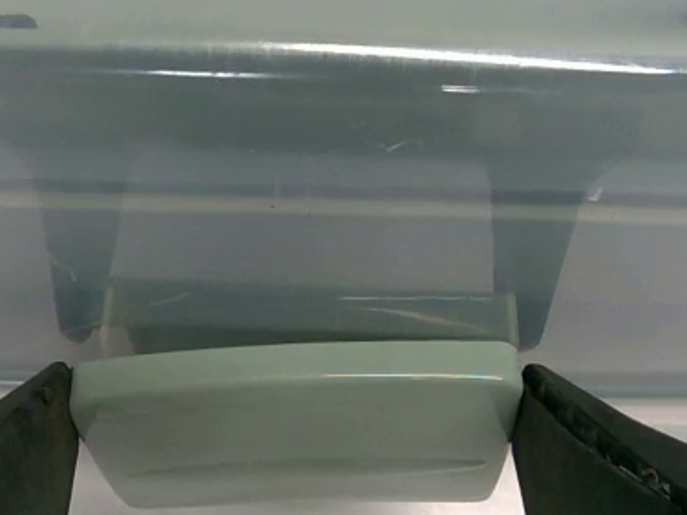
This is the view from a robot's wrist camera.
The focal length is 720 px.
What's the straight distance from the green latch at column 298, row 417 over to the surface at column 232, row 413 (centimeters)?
1.2 cm or so.
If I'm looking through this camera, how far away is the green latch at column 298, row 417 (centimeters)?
It's about 12.8 cm away.
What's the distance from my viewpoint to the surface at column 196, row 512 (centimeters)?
25.4 cm or so.
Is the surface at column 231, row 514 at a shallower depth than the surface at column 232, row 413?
nope
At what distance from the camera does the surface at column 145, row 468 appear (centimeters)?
About 13.6 cm from the camera.
